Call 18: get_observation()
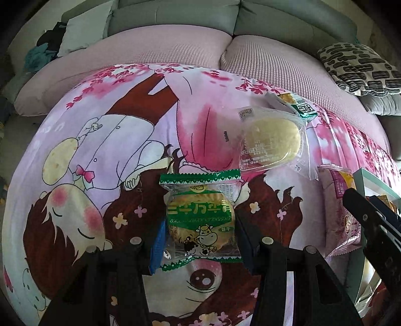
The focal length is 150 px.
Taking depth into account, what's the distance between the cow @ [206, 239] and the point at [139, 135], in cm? ~11.7 centimeters
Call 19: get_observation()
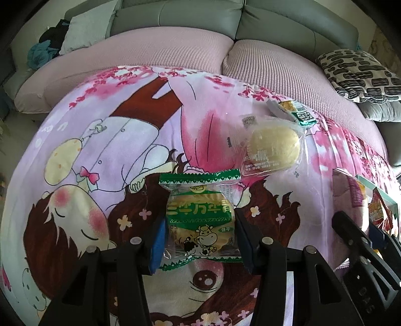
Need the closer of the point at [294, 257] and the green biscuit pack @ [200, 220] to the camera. The point at [294, 257] is in front.
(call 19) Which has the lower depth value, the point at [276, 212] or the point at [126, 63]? That's the point at [276, 212].
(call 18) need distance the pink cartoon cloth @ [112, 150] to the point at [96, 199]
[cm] 5.2 centimeters or so.
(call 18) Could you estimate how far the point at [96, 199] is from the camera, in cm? Approximately 11.8 centimeters.
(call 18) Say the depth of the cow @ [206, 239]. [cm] It's 9.8 centimeters away.
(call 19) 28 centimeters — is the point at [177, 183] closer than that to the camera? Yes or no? yes
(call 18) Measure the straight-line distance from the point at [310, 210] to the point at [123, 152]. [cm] ~20.0 centimeters
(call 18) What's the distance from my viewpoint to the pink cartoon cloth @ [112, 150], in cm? Looks like 13.7 centimeters.
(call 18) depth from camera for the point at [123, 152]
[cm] Roughly 13.7 centimeters from the viewpoint.
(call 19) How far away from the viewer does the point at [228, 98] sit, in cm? The camera is 20.4 centimeters from the point at [228, 98].
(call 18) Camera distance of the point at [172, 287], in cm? Somewhere near 9.7 centimeters.
